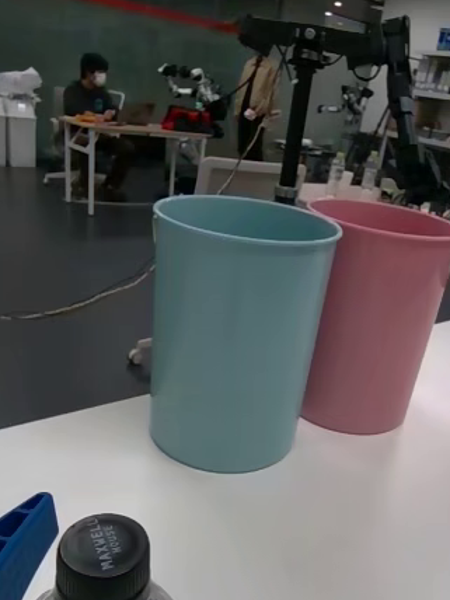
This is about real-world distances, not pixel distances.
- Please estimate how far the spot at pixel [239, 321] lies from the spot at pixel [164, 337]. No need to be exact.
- about 7 cm
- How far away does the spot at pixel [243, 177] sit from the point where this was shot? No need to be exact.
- about 204 cm
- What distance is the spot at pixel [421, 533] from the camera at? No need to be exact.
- about 44 cm
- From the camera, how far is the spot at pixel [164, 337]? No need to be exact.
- about 48 cm
